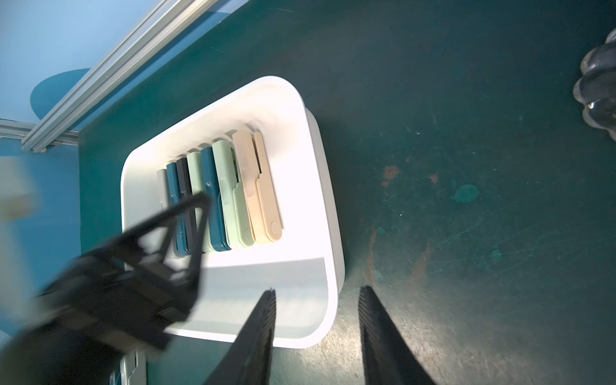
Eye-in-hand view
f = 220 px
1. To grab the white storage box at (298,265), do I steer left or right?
Left
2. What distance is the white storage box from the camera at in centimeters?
27.3 cm
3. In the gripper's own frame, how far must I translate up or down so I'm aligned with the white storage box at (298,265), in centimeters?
11.8 cm down
